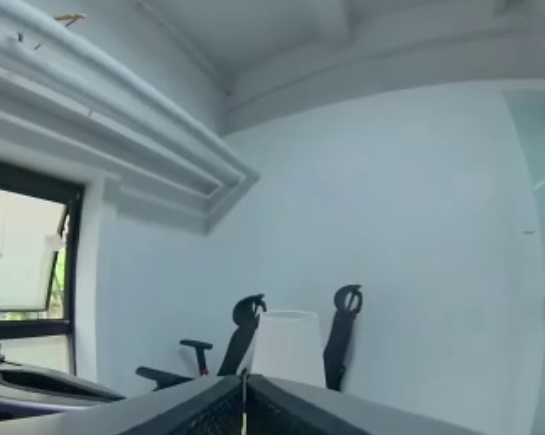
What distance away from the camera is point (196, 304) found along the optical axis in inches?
73.41

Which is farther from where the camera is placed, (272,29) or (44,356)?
(272,29)

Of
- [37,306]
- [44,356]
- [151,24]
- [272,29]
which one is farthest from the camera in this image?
[272,29]

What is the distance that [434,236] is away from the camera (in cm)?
142.7

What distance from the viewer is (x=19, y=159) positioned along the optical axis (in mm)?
959

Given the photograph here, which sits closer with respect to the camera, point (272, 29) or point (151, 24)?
point (151, 24)

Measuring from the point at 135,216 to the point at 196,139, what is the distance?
2.061 ft

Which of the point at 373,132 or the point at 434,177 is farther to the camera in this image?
the point at 373,132

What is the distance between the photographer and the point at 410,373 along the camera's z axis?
1282 millimetres

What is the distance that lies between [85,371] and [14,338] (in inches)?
17.39

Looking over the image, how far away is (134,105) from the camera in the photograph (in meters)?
1.210

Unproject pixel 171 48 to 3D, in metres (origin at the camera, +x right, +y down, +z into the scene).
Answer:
(-0.799, -1.441, 1.863)

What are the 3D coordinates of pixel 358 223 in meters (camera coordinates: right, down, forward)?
(0.558, 0.032, 1.635)

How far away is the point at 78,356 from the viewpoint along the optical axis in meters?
1.103

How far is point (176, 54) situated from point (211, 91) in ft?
1.606

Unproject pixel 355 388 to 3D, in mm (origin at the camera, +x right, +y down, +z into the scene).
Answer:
(551, 1061, 1378)

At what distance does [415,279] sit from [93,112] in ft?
6.659

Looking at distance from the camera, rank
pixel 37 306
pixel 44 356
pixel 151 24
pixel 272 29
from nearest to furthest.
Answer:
pixel 44 356 < pixel 37 306 < pixel 151 24 < pixel 272 29

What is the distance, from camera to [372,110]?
1776mm

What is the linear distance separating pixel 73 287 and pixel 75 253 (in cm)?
20.8

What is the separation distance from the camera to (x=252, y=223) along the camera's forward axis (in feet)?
6.448

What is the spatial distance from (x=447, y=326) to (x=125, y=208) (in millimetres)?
2067

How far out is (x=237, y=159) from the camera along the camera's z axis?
1737 mm
